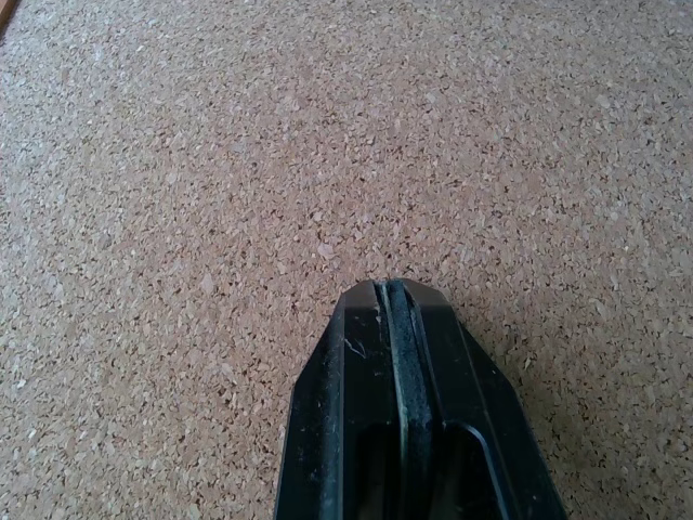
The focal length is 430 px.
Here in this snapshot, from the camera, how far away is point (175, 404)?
0.350ft

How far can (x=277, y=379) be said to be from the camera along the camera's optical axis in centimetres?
10.5

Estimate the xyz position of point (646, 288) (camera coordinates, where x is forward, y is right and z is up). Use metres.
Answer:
(0.101, 0.071, -0.007)

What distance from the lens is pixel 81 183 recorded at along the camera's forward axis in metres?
0.138

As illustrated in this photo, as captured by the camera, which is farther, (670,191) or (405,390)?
(670,191)

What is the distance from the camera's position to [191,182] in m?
0.131

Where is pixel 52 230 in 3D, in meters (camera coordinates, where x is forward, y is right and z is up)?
(0.132, -0.092, 0.009)

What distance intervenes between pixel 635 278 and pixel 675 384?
25 millimetres

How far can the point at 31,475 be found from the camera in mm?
105

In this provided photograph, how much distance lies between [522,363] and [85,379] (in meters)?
0.111

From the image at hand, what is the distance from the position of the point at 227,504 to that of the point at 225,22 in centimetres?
15.6

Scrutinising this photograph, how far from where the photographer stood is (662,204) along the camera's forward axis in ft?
0.356

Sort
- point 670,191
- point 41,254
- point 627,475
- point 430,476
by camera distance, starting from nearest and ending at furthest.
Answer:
point 430,476, point 627,475, point 670,191, point 41,254

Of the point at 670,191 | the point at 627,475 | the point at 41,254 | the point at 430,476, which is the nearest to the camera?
the point at 430,476

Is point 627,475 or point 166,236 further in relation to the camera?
point 166,236

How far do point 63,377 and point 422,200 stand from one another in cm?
10.8

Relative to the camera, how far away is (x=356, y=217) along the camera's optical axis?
11.9 centimetres

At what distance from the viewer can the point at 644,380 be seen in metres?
0.094

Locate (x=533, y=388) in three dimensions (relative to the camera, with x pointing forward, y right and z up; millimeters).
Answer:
(97, 42, -29)

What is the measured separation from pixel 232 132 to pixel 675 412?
0.138m

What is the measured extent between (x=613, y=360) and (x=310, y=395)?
0.073m

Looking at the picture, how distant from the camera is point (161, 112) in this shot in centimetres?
14.4
